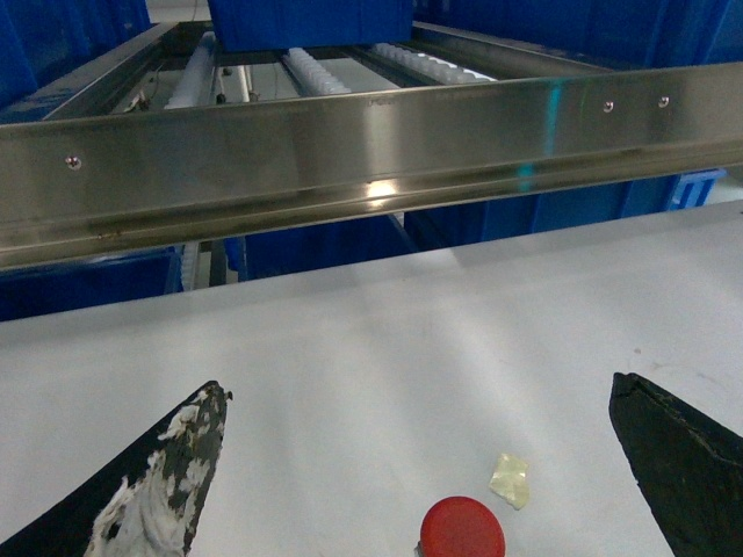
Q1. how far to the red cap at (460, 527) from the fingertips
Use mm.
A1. 142

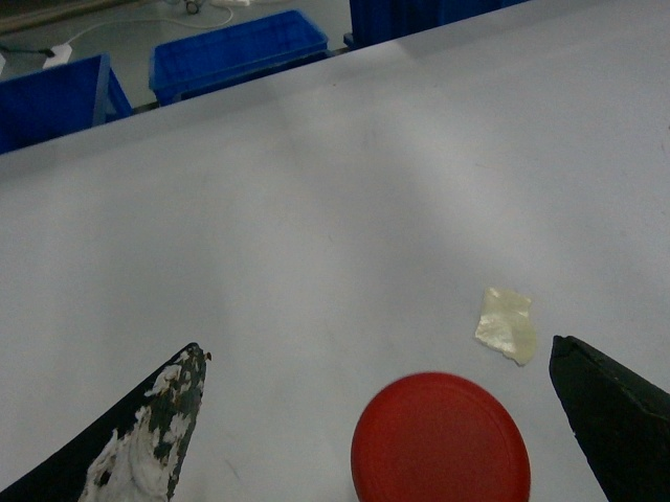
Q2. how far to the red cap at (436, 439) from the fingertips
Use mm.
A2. 22

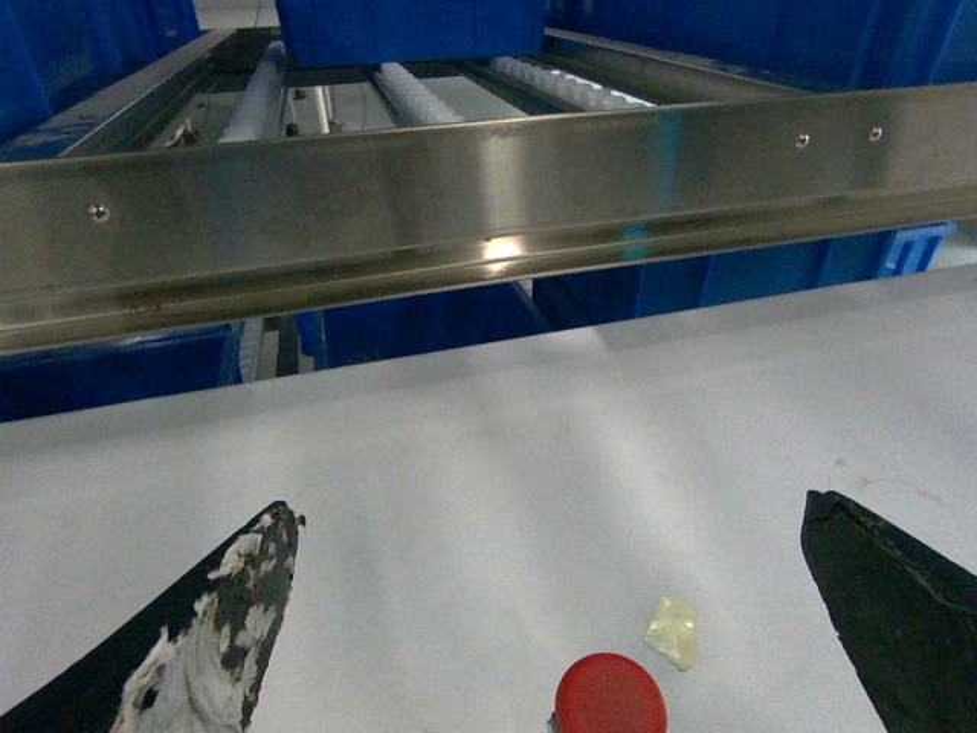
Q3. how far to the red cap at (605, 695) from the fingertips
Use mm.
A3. 142

